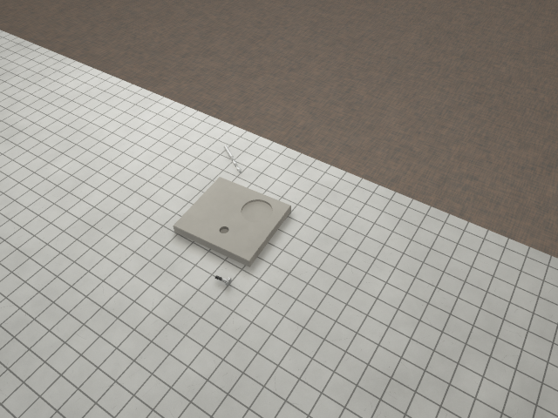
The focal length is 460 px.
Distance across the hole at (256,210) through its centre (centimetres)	4.0
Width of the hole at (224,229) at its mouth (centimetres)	1.2
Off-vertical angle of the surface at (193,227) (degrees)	90
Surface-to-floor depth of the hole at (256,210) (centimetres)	0.3
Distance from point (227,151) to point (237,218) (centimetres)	14.3
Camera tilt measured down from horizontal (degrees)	47
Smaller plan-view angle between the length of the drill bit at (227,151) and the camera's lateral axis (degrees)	65
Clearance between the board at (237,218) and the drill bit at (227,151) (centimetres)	2.9
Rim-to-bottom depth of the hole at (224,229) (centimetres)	0.5
